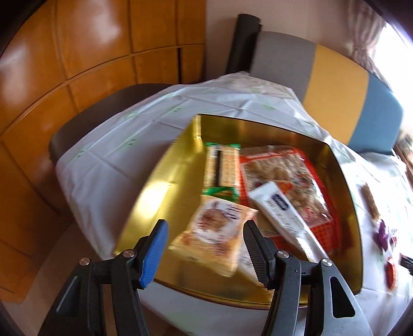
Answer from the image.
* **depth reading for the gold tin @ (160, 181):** 20.1 centimeters
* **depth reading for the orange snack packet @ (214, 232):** 16.3 centimeters
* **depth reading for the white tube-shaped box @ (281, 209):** 18.3 centimeters
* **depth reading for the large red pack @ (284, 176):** 21.8 centimeters
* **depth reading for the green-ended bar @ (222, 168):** 23.1 centimeters
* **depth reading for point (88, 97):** 50.0 centimeters
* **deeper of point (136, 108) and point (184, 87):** point (184, 87)
